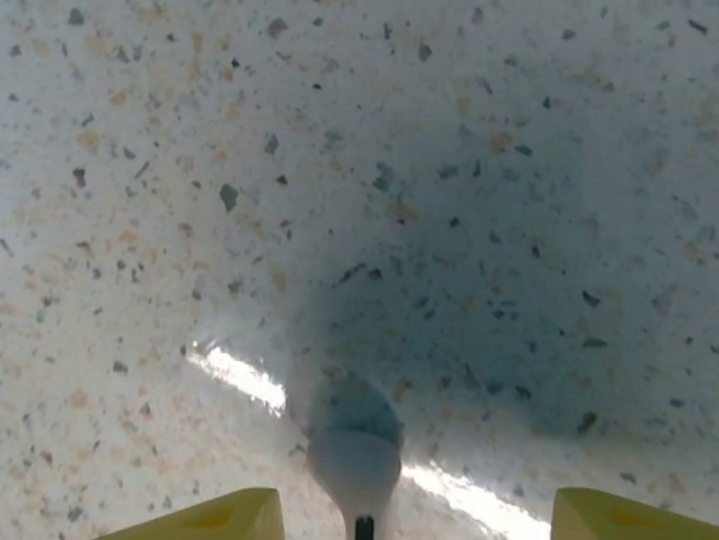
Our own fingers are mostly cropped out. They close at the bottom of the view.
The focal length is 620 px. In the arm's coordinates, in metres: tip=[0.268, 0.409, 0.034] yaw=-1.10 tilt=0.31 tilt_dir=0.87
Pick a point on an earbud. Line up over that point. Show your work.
Earbud: pixel (355, 473)
Spot straight below the gripper: (428, 463)
Error right in the picture ≈ -0.012 m
Error up in the picture ≈ 0.001 m
Picture right, in the arm's axes = (cos(yaw), sin(yaw)) = (cos(-1.10), sin(-1.10)) = (0.454, -0.891)
Picture up, in the arm's axes = (-sin(yaw), cos(yaw)) = (0.891, 0.454)
Move = error right × picture right + error up × picture up = -0.012 × (0.454, -0.891) + 0.001 × (0.891, 0.454) = (-0.005, 0.011) m
Target = tip + move = (0.268, 0.409) + (-0.005, 0.011) = (0.263, 0.420) m
Distance to move = √((-0.005)² + 0.011²) = 0.012 m
Lined up already (within 0.02 m)? 0.012 < 0.02, so yes
